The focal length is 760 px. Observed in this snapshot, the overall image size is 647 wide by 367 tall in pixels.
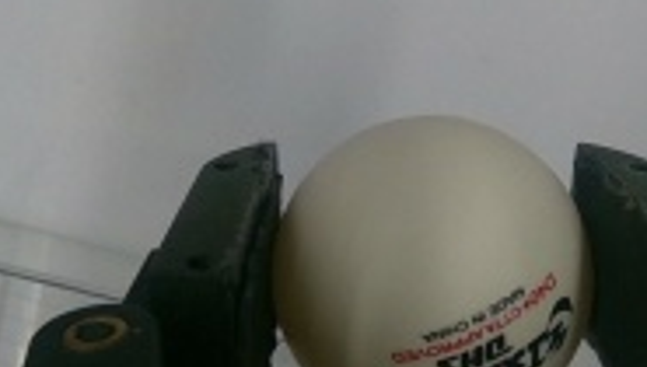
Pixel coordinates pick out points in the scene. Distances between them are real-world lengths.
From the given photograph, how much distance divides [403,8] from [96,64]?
0.135m

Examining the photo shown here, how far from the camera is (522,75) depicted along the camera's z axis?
28.8 cm

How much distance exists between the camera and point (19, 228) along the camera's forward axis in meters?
0.343

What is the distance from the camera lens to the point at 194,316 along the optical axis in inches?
2.89

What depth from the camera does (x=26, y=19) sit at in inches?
13.32

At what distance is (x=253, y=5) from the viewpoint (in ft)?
1.026

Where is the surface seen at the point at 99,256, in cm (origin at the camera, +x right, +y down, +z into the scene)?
(-9.6, 3.2, 33.4)

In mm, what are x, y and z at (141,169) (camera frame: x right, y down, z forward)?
(-77, -6, 329)

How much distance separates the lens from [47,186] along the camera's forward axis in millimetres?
340

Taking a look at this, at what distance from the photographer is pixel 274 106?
313 millimetres

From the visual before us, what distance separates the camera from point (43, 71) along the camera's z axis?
13.29 inches

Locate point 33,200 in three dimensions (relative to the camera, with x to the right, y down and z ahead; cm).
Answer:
(-12.8, 0.8, 34.2)

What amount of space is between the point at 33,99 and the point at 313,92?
0.418 ft

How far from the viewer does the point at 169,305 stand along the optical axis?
0.242 ft

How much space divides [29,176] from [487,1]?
0.693ft
